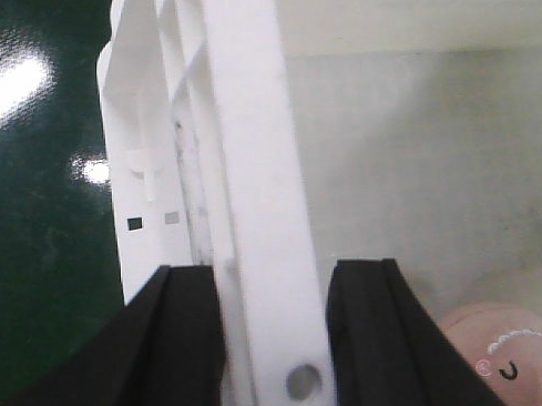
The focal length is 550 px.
How far apart, point to point, are the spot at (362, 305) and the spot at (408, 242), in inches? A rough figure will do. 11in
what is distance between the spot at (327, 172) and the spot at (476, 246)
In inches, please. A rough figure will do. 5in
is the spot at (389, 93) closer than 9in to the camera Nope
Estimate how far the spot at (50, 324) lies from the spot at (43, 2) in the physical scene. In inches, please. A rough figure will do. 10in
Where along the depth axis is the spot at (327, 172), counting from the camera, in inches? A rough figure will do. 14in
Which is closest to the camera between the spot at (362, 305) and the spot at (50, 324)? The spot at (362, 305)
The spot at (43, 2) is how far from the camera, in inches? A rough figure will do. 17in
Is the separation between the spot at (476, 246) and the camera under 6in? Nope
